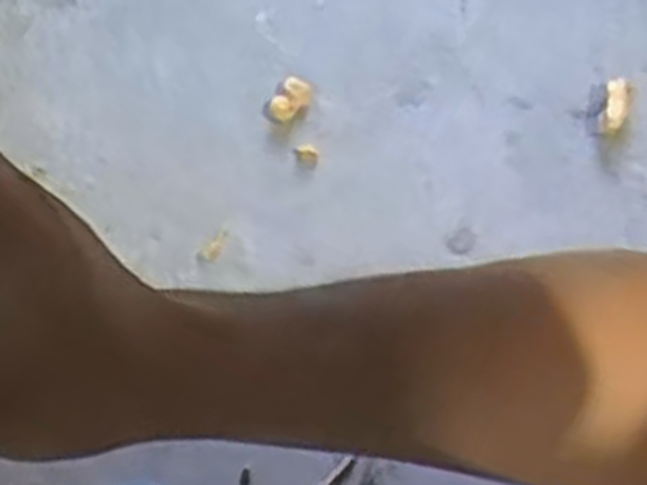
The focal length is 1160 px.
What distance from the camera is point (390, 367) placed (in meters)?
0.36

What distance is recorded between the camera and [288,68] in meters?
0.83

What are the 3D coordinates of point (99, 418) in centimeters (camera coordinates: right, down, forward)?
(-6.0, 4.7, 30.9)

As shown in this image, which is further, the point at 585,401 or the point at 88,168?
the point at 88,168

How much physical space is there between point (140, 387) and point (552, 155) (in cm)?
54.1

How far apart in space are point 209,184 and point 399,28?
0.19 meters

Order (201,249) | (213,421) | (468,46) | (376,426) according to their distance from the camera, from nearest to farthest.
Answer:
(213,421) < (376,426) < (201,249) < (468,46)

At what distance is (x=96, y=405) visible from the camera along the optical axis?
30.7cm

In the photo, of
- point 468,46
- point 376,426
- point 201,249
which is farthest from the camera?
point 468,46

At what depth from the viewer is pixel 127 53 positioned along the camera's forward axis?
826 mm

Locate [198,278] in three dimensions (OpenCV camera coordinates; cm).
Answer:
(-8.1, 2.3, 74.3)

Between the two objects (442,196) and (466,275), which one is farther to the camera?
(442,196)

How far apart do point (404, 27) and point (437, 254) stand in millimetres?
180

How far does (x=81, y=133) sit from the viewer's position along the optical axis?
0.79m

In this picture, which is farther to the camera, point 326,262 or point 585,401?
point 326,262

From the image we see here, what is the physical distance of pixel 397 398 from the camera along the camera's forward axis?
1.194 ft

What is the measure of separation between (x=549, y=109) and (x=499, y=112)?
0.120 feet

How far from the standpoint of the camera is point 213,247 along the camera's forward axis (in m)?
0.76

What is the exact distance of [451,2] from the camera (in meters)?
0.86

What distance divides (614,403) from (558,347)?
28mm

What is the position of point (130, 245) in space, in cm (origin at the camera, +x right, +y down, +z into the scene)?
(-12.7, 0.2, 75.7)

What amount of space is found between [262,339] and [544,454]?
0.379ft

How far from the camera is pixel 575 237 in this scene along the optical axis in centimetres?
77.8
